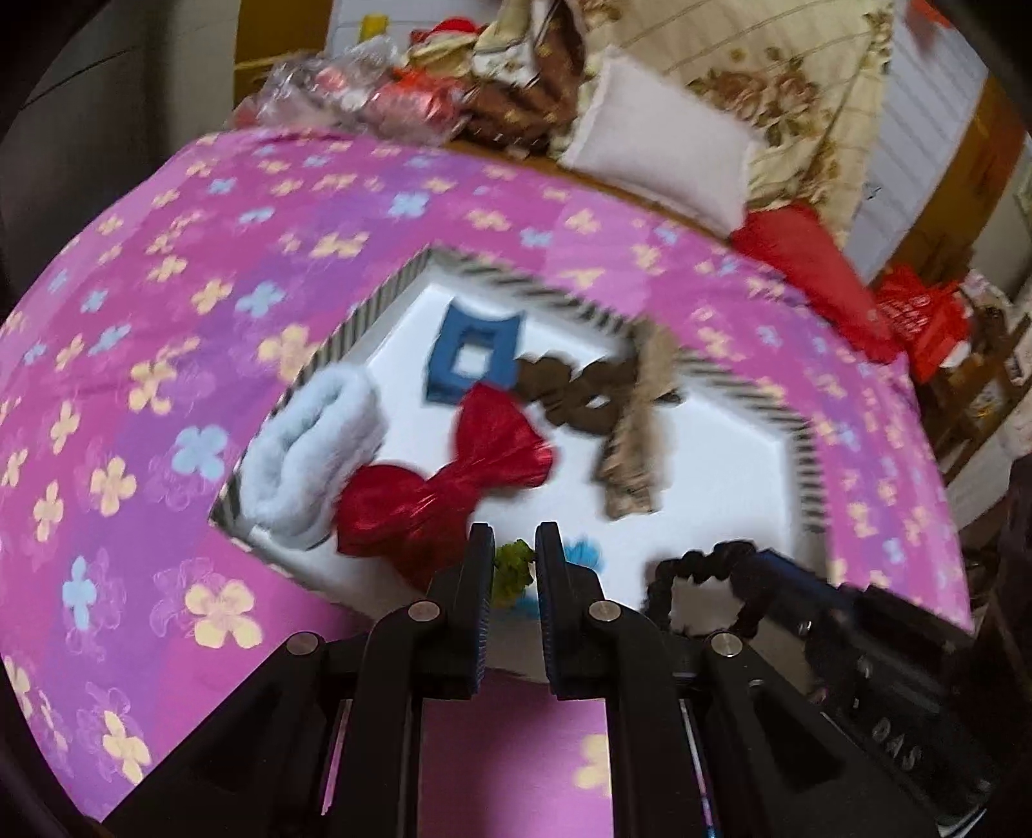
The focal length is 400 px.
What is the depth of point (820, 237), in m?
0.575
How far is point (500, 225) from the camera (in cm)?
36.8
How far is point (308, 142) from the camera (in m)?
0.434
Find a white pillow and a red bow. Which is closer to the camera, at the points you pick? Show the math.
White pillow: pixel (646, 135), depth ~ 59.8 cm
Red bow: pixel (399, 516), depth ~ 16.5 cm
Compare the depths: 16.5 < 59.8
Answer: red bow
